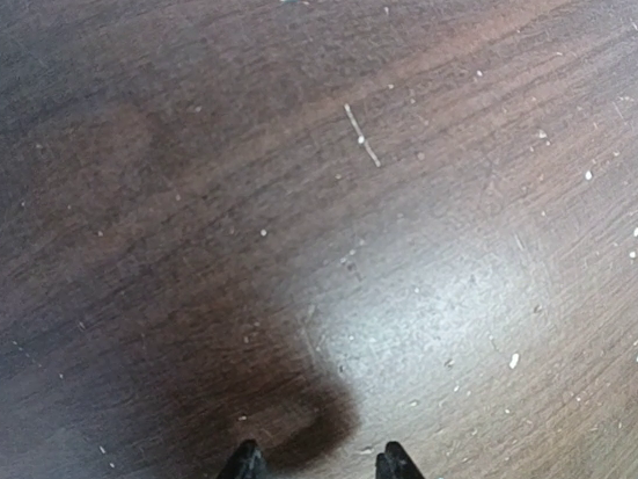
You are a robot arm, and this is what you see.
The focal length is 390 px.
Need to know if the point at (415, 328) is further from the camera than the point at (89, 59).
yes
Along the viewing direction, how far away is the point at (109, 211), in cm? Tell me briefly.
It's 8.8 cm away.
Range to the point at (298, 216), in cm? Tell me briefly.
The point at (298, 216) sits about 9.8 cm away.
